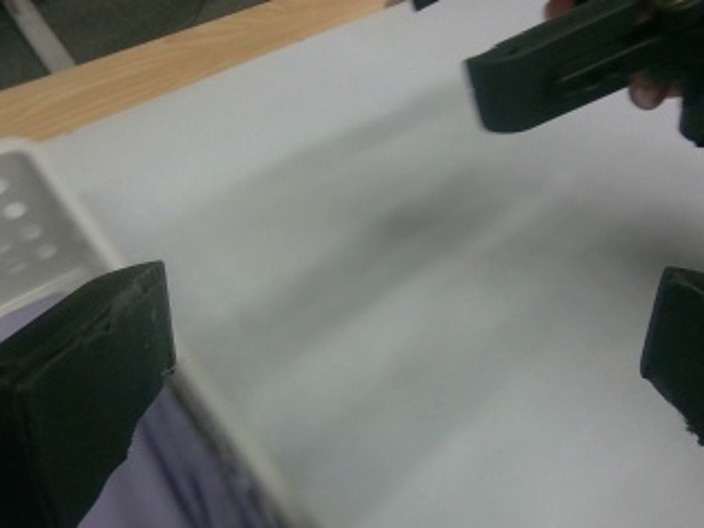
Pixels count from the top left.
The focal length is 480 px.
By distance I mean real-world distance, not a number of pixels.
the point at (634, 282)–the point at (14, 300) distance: 36.5 cm
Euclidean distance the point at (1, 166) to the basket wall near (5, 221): 3.0 cm
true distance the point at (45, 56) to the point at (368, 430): 149.1 cm
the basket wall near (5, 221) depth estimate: 22.9 cm
